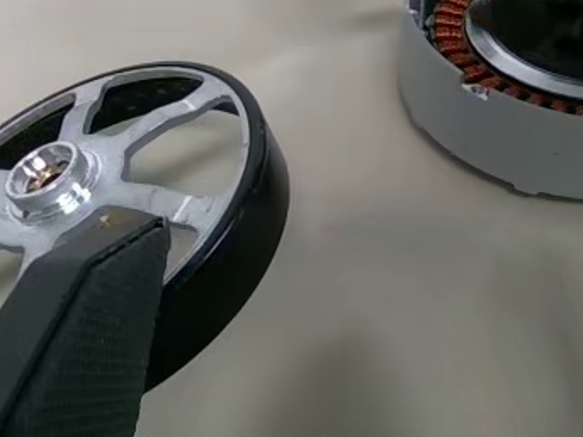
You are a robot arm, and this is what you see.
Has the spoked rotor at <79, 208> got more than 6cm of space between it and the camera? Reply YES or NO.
YES.
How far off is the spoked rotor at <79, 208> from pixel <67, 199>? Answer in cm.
About 0.3cm, straight-line.
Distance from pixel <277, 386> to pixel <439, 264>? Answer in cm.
4.4cm or so.
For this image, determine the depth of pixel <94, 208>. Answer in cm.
Somewhere near 12.9cm.
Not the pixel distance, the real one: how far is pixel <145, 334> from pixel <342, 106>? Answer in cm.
Looks like 10.6cm.
